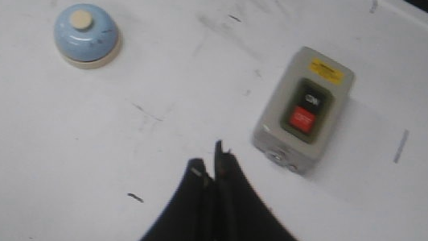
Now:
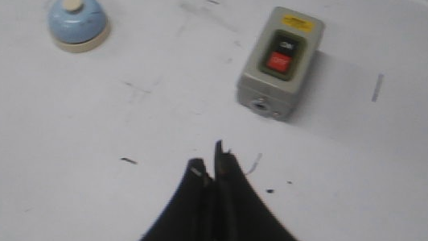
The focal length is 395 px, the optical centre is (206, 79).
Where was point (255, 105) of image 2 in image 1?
[272, 155]
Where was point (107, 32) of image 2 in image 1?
[118, 48]
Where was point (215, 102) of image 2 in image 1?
[226, 142]
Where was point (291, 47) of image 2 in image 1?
[317, 103]
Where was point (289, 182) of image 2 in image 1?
out of view
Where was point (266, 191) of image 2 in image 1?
out of view
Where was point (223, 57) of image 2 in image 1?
[239, 89]
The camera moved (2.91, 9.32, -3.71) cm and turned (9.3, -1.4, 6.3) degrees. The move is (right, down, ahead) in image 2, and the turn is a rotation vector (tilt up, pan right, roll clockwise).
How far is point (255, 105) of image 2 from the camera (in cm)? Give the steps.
Match in image 1: (272, 155)
Lens distortion: small
With the camera's turn undone = (272, 155) rotated by (-9.3, 1.4, -6.3) degrees = (297, 216)
Parallax in y = 216 - 105 = 111 px
Pixels from centre = 216 - 79 = 137 px
Depth = (focal length * move down - pixels from centre * move ahead) / parallax = (395 * 9.32 - 137 * (-3.71)) / 111 = (3681.4 - (-508.27)) / 111 = 4189.67 / 111 = 37.7 cm
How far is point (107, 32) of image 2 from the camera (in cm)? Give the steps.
Match in image 1: (118, 48)
Lens distortion: small
With the camera's turn undone = (118, 48) rotated by (-9.3, 1.4, -6.3) degrees = (129, 121)
Parallax in y = 121 - 32 = 89 px
Pixels from centre = 121 - 79 = 42 px
Depth = (focal length * move down - pixels from centre * move ahead) / parallax = (395 * 9.32 - 42 * (-3.71)) / 89 = (3681.4 - (-155.82)) / 89 = 3837.22 / 89 = 43.1 cm
